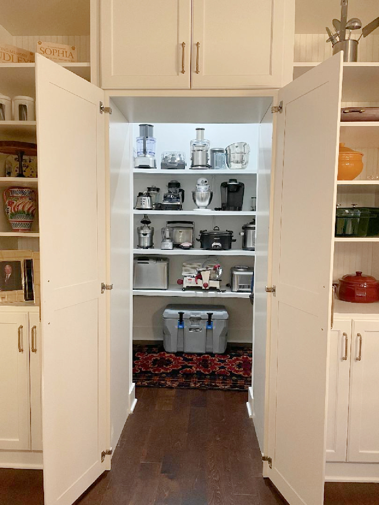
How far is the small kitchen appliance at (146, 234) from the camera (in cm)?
429.3
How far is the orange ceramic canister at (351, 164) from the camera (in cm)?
222.1
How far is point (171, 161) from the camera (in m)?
4.19
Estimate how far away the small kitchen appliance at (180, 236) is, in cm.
435.5
